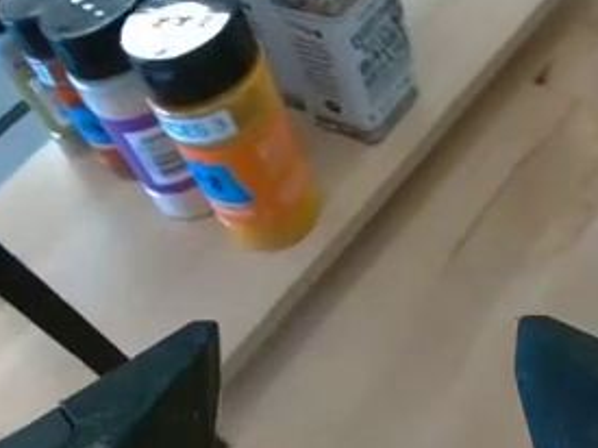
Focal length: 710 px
For this image, is the point at x=549, y=92 less than 0.2 m away from the camera? Reply YES or NO.
Answer:
NO
For this image, is the point at x=433, y=436 less than 0.13 m away from the camera? Reply YES or NO.
Answer:
NO
For this image, is the point at x=444, y=379 less than 0.4 m away from the camera? Reply YES or NO.
Answer:
YES
For this image, is the point at x=412, y=88 less than 0.1 m away from the camera? Reply YES or NO.
Answer:
NO
For this image, is the point at x=368, y=40 less than 0.2 m away from the camera? Reply YES or NO.
Answer:
NO
